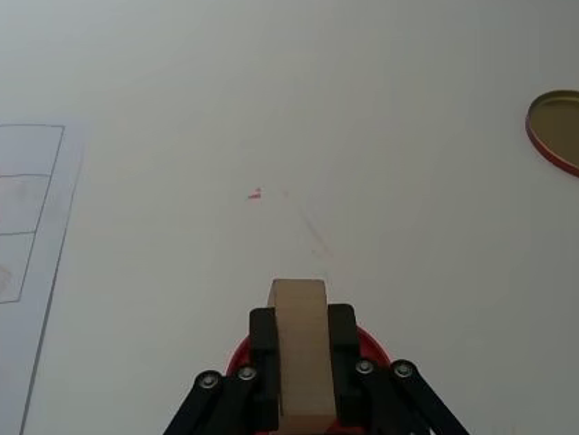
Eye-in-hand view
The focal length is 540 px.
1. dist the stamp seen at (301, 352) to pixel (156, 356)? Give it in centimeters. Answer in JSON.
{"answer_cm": 8.2}
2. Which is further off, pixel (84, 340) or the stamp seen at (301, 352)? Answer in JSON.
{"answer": "pixel (84, 340)"}
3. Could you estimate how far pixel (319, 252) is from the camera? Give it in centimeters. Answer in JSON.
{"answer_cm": 25.7}
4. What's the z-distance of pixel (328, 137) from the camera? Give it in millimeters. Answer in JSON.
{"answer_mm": 299}
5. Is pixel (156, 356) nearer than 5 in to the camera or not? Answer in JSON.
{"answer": false}
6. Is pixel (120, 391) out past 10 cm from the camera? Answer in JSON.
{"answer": true}
